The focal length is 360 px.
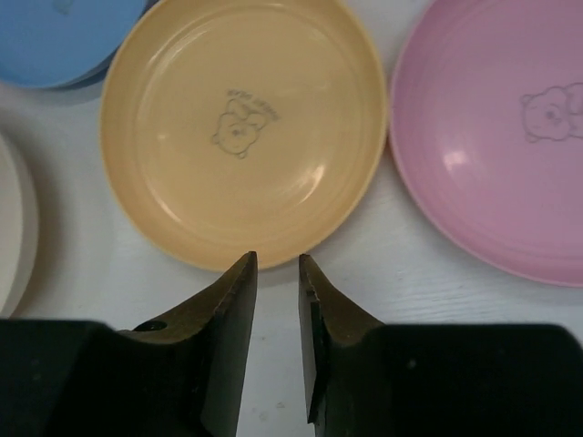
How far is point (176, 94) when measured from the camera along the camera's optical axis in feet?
0.858

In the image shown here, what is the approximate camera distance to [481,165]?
221 mm

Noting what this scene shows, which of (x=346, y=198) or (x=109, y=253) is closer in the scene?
(x=346, y=198)

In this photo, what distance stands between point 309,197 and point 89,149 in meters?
0.183

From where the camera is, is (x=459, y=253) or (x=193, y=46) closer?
(x=459, y=253)

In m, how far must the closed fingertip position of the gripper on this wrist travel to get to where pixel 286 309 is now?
0.107

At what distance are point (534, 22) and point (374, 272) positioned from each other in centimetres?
18.3

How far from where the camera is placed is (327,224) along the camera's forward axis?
0.732ft

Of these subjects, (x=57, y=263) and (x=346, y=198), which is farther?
(x=57, y=263)

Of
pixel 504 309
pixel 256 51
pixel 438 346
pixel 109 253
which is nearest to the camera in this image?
pixel 438 346

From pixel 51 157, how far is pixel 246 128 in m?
0.170

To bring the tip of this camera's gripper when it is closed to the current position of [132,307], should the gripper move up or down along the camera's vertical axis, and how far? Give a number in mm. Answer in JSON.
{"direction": "down", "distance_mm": 48}

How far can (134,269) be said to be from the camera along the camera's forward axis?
0.273 meters

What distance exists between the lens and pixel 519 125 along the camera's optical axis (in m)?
0.216

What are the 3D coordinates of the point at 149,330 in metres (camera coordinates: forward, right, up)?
(0.070, -0.028, -0.021)

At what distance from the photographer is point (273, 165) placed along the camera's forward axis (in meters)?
0.247

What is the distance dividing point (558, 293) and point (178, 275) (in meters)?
0.251

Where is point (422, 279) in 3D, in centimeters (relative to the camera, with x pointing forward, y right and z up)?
(22.9, 8.4, -3.6)

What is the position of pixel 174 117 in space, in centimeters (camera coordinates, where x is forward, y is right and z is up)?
(26.2, -8.7, 7.8)

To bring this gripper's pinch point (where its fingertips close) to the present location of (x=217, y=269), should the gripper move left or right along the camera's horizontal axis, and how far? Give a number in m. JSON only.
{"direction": "left", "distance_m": 0.042}

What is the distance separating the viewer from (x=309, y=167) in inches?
9.50

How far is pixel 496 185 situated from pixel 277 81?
159 millimetres

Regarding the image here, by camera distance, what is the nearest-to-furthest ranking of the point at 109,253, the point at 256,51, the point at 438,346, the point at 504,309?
1. the point at 438,346
2. the point at 504,309
3. the point at 256,51
4. the point at 109,253

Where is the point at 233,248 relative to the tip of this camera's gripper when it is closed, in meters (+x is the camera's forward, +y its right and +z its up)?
(0.096, -0.034, 0.000)

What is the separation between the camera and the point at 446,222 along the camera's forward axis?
0.734 feet

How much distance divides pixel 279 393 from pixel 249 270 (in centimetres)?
15.5

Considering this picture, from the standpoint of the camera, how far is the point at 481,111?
22.1cm
